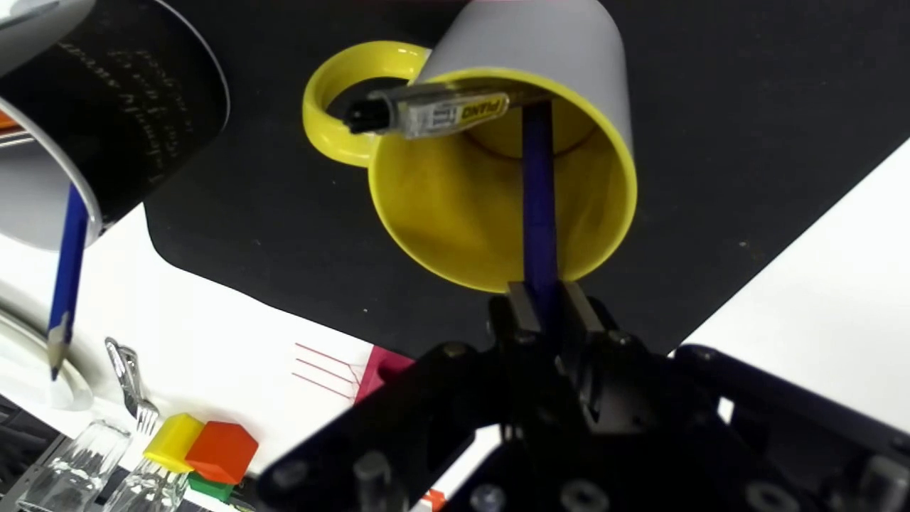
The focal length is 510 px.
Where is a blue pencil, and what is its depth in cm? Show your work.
Location: (77, 215)
Opposite edges: (53, 380), (79, 194)
Span in the image = sqrt((79 - 53)^2 + (380 - 194)^2) = 188 px
True span: about 7.3 cm
Distance from the camera = focal length * true span / span in the image = 510 * 7.3 / 188 = 19.8 cm
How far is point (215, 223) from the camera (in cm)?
35.2
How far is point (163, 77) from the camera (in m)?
0.233
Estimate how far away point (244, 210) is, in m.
0.337
